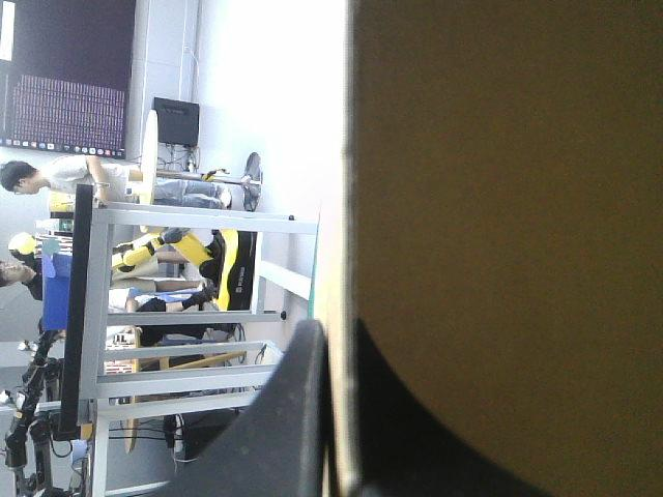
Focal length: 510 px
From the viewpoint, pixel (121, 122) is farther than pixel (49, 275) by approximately 3.53m.
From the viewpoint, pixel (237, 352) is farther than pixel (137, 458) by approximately 0.66m.
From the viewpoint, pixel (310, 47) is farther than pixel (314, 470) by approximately 2.80m.
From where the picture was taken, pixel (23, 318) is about 4.26m away.
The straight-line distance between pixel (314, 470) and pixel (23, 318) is 4.95m.
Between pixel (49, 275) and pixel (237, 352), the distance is 1.69m.
